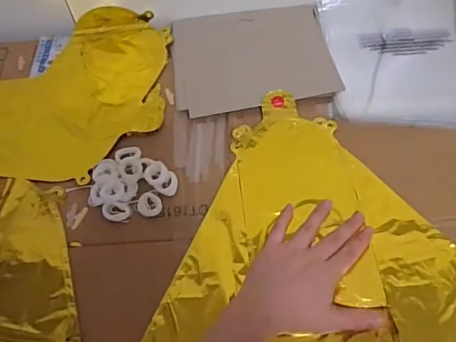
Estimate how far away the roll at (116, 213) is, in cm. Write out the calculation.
Edges: (101, 210), (132, 212)
Real span ≈ 3.3 cm
Span in pixels = √((132 − 101)² + (212 − 210)²) = 31 px
Focal length ≈ 470 px
Depth = focal length × real span ÷ span in pixels = 470 × 3.3 ÷ 31 = 50.0 cm
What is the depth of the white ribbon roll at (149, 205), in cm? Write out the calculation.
Edges: (149, 191), (149, 217)
Real span ≈ 2.8 cm
Span in pixels = 217 − 191 = 26 px
Depth = focal length × real span ÷ span in pixels = 470 × 2.8 ÷ 26 = 50.6 cm
